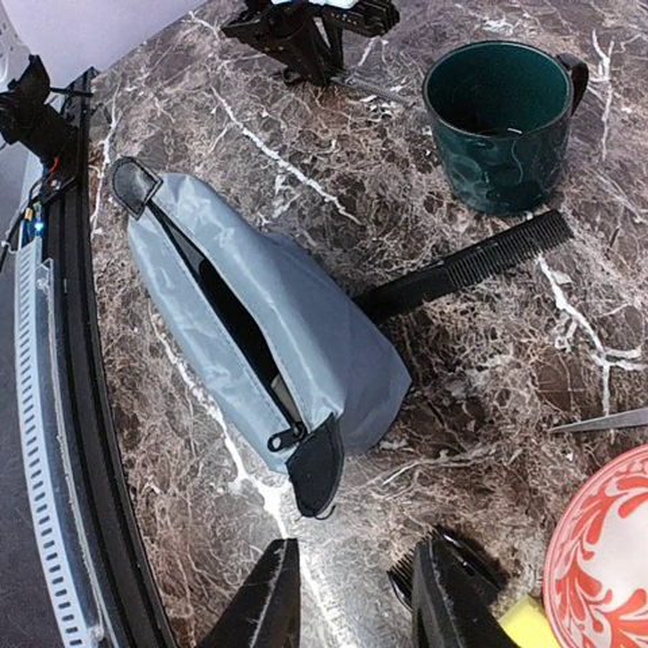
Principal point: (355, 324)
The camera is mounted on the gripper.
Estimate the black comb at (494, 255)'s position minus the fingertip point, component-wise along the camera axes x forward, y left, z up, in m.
(0.190, -0.089, 0.096)
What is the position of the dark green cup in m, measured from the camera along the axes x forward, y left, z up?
(0.282, -0.100, 0.154)
